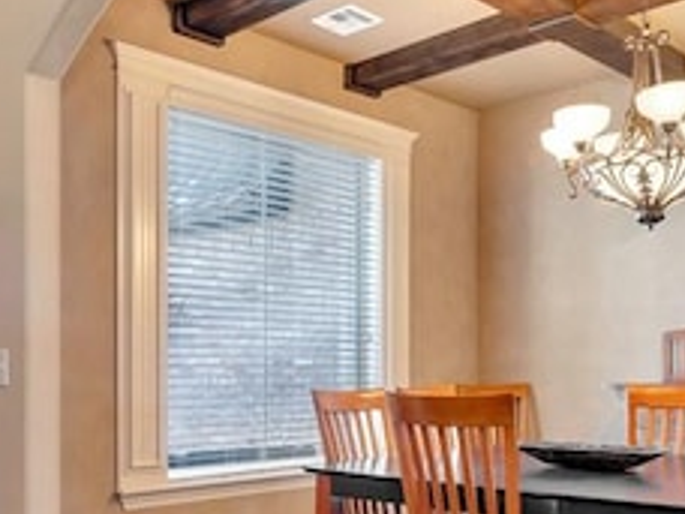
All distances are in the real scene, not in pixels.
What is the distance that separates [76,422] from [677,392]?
95.2 inches

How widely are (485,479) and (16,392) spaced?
4.55 ft

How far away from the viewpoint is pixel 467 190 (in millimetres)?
5772

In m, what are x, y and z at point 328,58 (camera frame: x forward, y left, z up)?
(4.88, 0.10, 1.01)

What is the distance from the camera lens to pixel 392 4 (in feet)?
13.9

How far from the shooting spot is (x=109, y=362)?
3680 millimetres

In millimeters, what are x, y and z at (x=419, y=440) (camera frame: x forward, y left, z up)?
(2579, -211, -533)

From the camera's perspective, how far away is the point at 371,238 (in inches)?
199

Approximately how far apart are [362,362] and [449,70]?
1587mm

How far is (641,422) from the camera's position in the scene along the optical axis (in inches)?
156

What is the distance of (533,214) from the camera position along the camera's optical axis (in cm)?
560

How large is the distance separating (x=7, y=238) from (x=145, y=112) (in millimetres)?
1365

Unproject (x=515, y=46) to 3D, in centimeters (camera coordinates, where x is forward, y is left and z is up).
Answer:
(457, -79, 97)

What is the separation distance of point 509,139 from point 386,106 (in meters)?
0.93

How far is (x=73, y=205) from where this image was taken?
3.63 m

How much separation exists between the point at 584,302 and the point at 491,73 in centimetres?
139

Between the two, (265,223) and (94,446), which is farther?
(265,223)

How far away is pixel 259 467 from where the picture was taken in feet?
13.9

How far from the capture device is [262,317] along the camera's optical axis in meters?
4.38

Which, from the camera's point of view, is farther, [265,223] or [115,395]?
[265,223]
